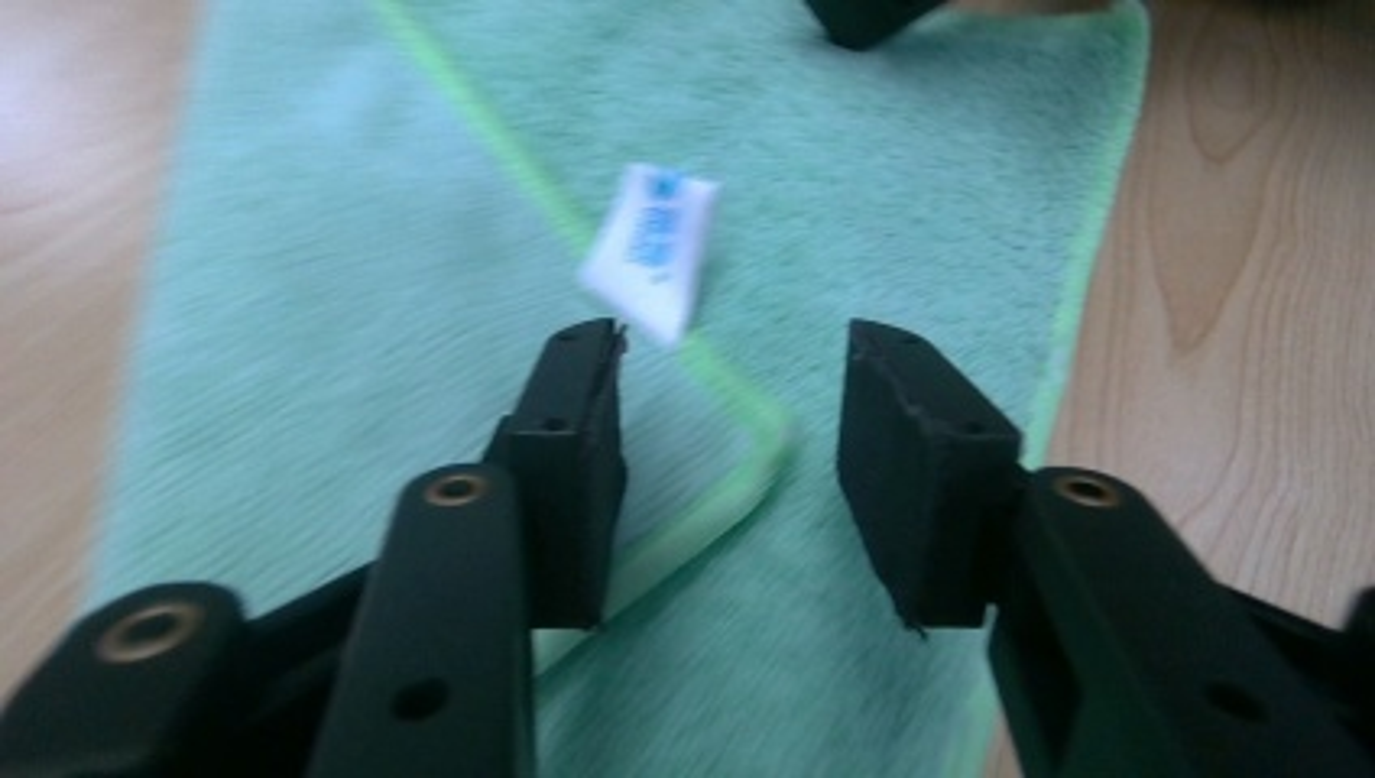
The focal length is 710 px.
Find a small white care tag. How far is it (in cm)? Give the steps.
Position in the image: (643, 267)
Edges: (597, 236), (697, 265)
Span in pixels = √((697 - 597)² + (265 - 236)²) = 104 px
Actual span ≈ 2.2 cm
Distance = focal length × actual span / span in pixels = 710 × 2.2 / 104 = 15.0 cm
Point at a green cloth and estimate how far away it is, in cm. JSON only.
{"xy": [413, 134], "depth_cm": 16.2}
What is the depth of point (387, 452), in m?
0.13
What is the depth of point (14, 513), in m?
0.12
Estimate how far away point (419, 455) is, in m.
0.13
